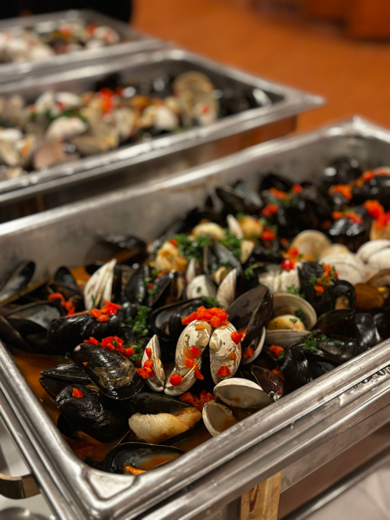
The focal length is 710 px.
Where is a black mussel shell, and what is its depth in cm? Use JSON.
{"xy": [138, 457], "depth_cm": 55.5}
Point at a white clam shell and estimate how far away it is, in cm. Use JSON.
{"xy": [223, 352], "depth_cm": 58.0}
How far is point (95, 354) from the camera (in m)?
0.590
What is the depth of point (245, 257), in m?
0.746
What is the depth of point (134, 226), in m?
0.862
